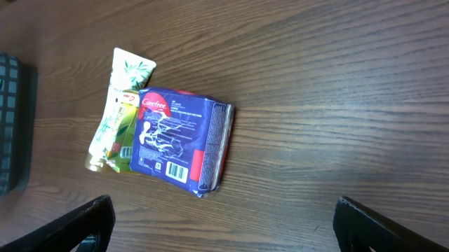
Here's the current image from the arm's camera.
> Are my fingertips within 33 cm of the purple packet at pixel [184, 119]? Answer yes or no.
yes
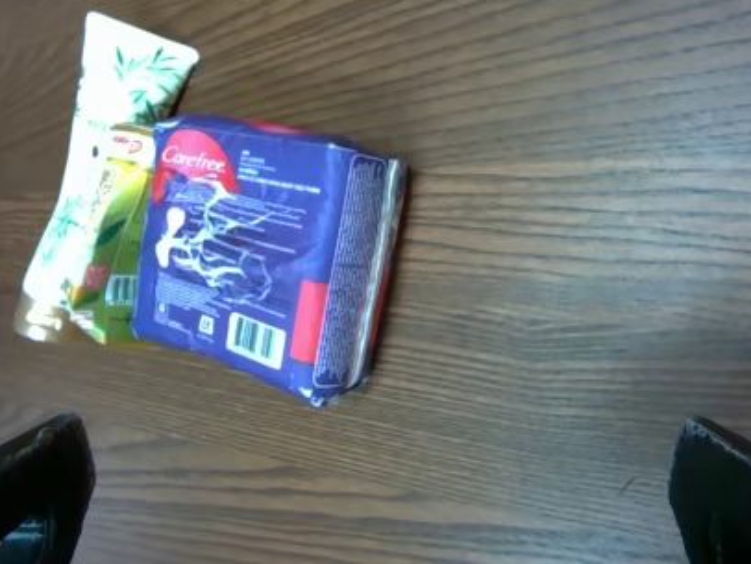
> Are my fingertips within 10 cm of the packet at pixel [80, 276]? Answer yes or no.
no
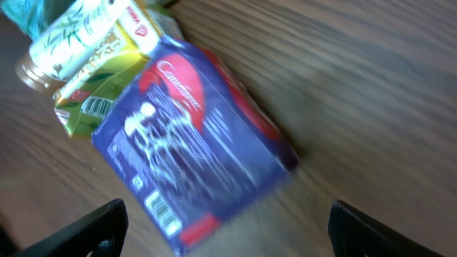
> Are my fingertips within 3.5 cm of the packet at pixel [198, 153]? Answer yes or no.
no
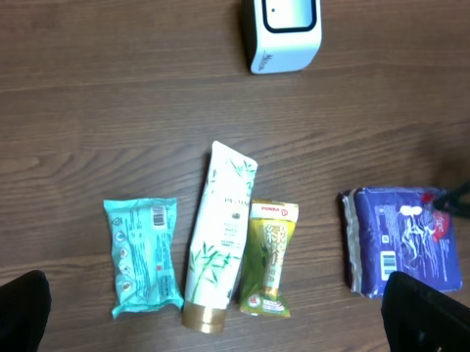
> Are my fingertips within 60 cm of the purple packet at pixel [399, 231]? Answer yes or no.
yes
